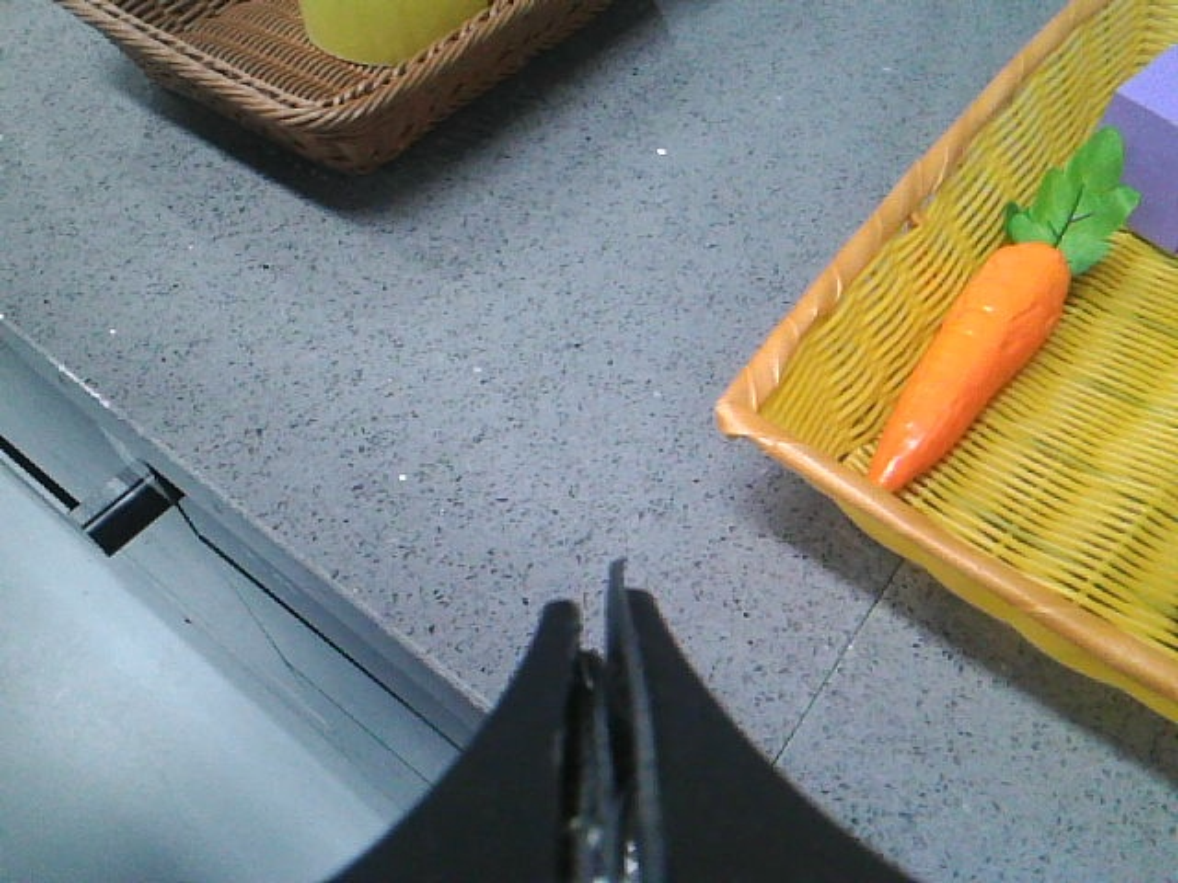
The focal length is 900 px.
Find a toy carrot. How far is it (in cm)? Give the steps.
Location: (1000, 321)
Opposite edges: (967, 287), (1044, 340)
Size in pixels = √((1044 - 967)² + (340 - 287)²) = 93 px
True size ≈ 3.7 cm
Distance = focal length × true size / size in pixels = 900 × 3.7 / 93 = 35.8 cm
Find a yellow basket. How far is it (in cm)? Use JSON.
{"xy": [1044, 519], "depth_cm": 34.4}
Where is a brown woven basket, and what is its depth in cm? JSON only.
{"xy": [254, 37], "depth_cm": 54.3}
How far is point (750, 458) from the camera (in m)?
0.370
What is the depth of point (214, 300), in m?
0.428
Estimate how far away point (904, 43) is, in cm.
55.6
